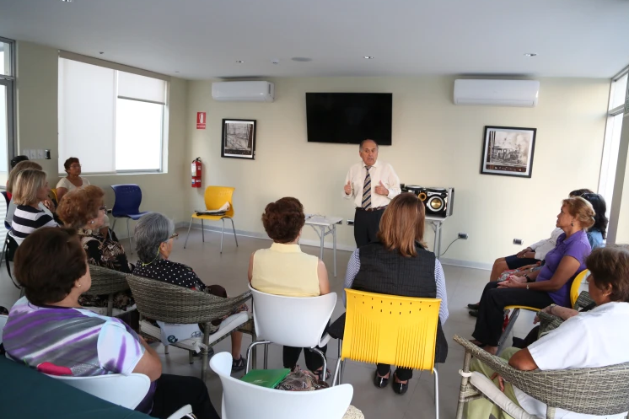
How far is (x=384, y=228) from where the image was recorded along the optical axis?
243cm

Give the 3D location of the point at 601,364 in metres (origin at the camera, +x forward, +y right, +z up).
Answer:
(1.68, 1.08, -0.58)

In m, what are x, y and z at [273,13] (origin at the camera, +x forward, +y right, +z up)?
(3.86, -0.36, 1.71)

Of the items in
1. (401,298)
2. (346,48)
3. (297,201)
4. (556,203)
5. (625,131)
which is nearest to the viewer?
(401,298)

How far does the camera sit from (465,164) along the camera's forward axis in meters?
6.38

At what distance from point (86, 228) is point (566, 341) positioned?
2.83m

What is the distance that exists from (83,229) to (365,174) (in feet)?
10.2

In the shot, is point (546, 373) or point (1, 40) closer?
point (546, 373)

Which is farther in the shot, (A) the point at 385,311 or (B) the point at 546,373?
(A) the point at 385,311

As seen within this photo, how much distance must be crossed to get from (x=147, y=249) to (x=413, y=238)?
58.6 inches

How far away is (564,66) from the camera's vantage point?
5.20 m

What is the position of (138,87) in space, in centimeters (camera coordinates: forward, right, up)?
(721, -286, 199)

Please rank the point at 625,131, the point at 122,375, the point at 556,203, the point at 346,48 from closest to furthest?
1. the point at 122,375
2. the point at 625,131
3. the point at 346,48
4. the point at 556,203

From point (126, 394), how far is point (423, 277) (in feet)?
4.98

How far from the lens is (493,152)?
6.21 metres

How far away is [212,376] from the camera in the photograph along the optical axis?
2962 millimetres

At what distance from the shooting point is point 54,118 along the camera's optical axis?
5.90 meters

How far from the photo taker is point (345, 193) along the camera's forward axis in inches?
201

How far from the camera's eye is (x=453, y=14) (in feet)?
11.9

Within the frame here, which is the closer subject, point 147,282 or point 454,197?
point 147,282

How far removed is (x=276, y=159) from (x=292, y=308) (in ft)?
17.9

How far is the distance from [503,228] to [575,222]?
332 cm

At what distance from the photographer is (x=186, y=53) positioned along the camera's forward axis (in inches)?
226
